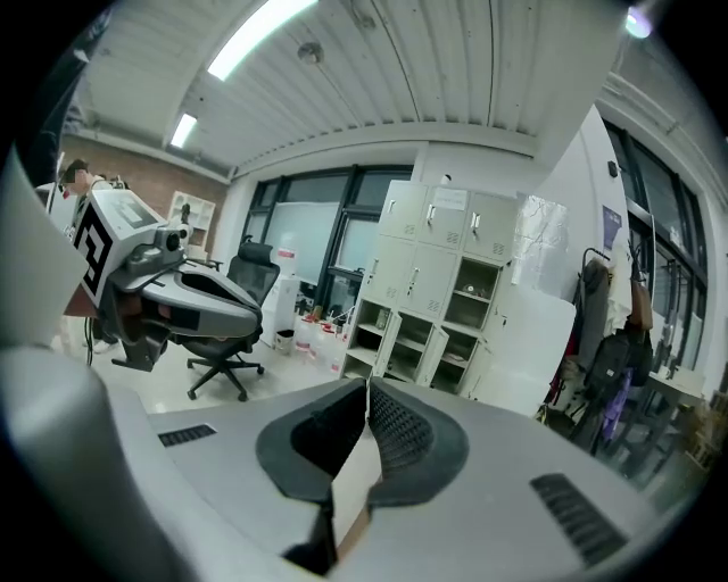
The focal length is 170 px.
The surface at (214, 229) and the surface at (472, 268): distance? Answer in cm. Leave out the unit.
559.6
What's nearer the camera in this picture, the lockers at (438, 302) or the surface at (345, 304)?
lockers at (438, 302)
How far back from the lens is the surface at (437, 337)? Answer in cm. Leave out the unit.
96.7
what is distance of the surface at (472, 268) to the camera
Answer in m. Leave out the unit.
1.136
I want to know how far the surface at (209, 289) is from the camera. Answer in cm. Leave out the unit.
15.3
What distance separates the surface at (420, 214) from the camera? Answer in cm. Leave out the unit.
112.8
